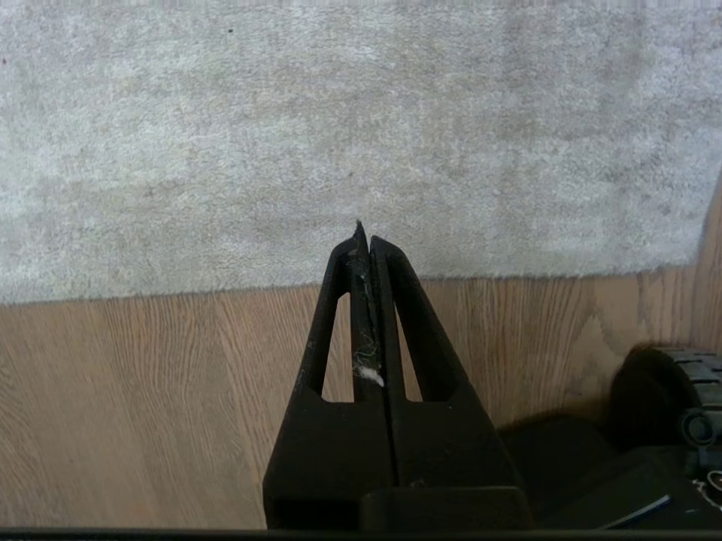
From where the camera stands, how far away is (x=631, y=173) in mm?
460

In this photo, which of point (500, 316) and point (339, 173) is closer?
point (339, 173)

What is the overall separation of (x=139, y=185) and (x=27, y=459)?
0.431m

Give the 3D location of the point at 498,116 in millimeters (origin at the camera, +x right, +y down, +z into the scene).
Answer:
(119, -136, 441)

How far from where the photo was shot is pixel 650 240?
1.585ft

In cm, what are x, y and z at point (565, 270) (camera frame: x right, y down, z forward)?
(19.7, 0.0, 49.1)

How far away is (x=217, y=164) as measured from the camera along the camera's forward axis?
0.446 metres

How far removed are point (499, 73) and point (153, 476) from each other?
619mm

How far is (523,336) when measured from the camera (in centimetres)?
54.5

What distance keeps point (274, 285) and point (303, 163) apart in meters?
0.131

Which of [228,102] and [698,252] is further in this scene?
[698,252]

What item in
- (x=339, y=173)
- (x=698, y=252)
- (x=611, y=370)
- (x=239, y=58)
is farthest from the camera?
(x=611, y=370)

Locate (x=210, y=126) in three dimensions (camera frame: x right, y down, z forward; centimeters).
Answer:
(-13.6, -12.9, 43.2)

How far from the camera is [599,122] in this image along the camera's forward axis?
0.444m

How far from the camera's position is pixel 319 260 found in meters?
0.491

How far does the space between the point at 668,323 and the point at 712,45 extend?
274mm

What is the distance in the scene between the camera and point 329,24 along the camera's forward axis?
15.93 inches

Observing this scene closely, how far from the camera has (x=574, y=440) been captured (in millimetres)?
498

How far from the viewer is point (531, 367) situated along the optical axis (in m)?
0.563

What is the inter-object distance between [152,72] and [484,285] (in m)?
0.376

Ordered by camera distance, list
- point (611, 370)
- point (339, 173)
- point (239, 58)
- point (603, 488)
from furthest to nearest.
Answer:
point (611, 370) > point (339, 173) > point (239, 58) > point (603, 488)

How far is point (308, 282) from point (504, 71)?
0.264 metres

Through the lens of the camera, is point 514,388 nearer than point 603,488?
No
